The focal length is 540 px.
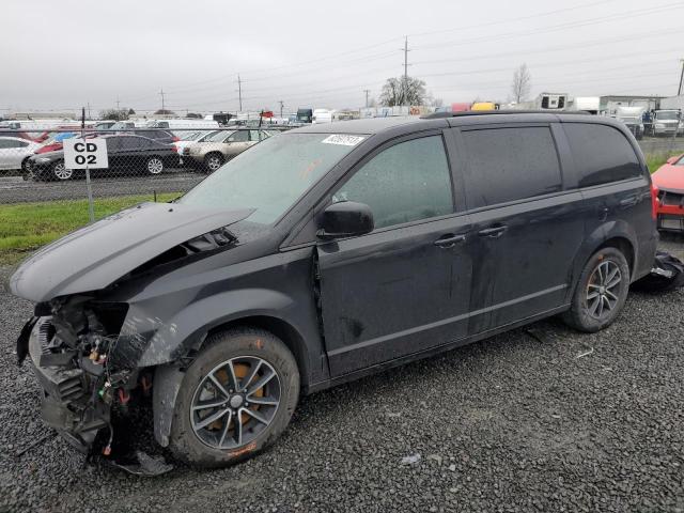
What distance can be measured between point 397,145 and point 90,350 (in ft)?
6.87

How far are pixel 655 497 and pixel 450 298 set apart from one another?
1505 millimetres

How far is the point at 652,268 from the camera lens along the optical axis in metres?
5.18

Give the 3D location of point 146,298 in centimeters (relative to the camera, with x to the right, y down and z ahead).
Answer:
(-94, 20, 258)

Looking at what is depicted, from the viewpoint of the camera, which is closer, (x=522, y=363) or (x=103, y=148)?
(x=522, y=363)

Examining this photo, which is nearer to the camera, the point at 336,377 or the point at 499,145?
the point at 336,377

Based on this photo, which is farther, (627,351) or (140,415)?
(627,351)

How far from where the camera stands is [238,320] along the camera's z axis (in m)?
2.83

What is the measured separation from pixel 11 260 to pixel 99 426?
5388 millimetres

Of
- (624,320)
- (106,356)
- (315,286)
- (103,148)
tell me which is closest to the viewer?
(106,356)

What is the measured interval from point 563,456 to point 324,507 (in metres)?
1.32

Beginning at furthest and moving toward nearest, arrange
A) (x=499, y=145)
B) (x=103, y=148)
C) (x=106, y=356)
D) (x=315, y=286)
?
(x=103, y=148) > (x=499, y=145) > (x=315, y=286) > (x=106, y=356)

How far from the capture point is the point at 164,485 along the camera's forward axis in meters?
2.71

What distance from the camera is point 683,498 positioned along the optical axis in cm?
253

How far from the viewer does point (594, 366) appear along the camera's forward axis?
12.8 ft

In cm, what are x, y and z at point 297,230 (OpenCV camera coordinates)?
(-25, -15, 298)

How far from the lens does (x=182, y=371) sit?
8.69 ft

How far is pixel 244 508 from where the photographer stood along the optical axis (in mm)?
2545

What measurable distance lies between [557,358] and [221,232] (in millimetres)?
2687

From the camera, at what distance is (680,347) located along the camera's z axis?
4188 mm

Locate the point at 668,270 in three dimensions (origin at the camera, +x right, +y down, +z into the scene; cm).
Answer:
(326, 14, 536)

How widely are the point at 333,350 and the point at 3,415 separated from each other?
7.00 ft

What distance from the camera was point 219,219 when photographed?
9.12 ft
